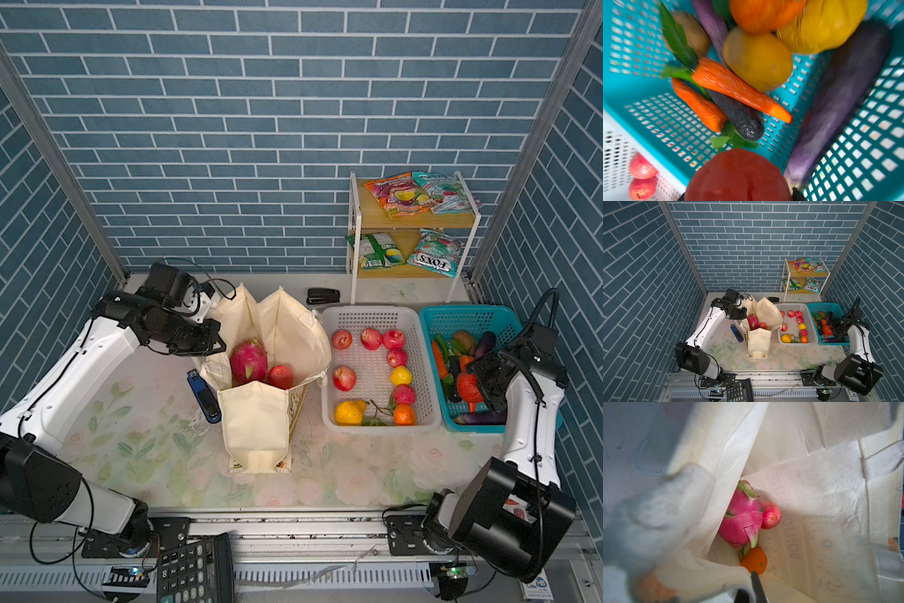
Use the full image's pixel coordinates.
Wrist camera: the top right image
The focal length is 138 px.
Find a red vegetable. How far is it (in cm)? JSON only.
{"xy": [739, 188], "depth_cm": 7.2}
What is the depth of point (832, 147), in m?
0.164
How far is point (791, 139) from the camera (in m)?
0.209
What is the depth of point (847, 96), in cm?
13.6
